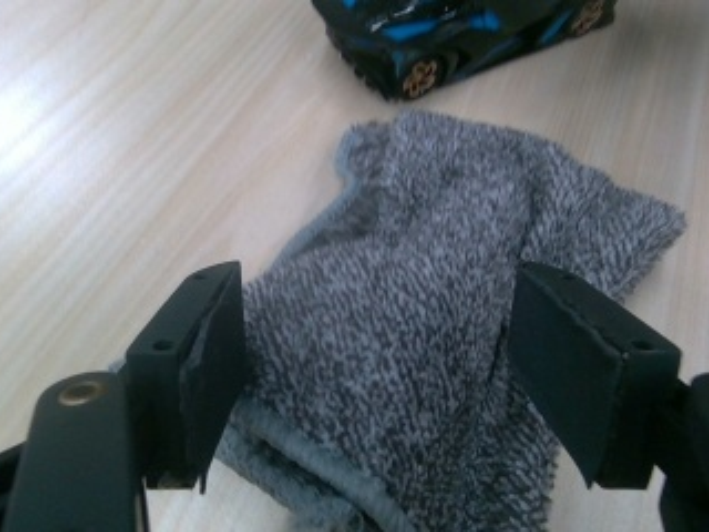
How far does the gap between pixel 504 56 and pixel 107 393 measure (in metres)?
0.223

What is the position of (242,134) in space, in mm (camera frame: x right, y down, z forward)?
(-49, -57, 207)

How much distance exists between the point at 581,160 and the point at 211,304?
178 mm

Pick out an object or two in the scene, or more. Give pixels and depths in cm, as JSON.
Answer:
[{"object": "cloth", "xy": [448, 220], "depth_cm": 14.6}]

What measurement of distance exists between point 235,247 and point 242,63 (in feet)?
0.338

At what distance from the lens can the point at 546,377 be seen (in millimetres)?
85

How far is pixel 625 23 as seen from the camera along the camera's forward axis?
24.8cm

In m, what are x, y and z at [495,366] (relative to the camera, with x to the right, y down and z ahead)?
(0.033, 0.024, 0.116)

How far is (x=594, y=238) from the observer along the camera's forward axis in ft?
0.510

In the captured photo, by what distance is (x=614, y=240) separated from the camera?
6.05 inches

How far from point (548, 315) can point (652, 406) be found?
2.2 centimetres

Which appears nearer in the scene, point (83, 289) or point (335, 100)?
point (83, 289)

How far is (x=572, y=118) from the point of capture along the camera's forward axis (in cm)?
21.6

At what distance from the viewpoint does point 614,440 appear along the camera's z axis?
0.227 feet

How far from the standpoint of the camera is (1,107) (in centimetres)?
21.2

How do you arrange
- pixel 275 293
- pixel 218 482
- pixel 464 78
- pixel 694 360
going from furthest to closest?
pixel 464 78, pixel 694 360, pixel 218 482, pixel 275 293

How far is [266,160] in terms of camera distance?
7.88 inches

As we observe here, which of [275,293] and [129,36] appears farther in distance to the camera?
[129,36]
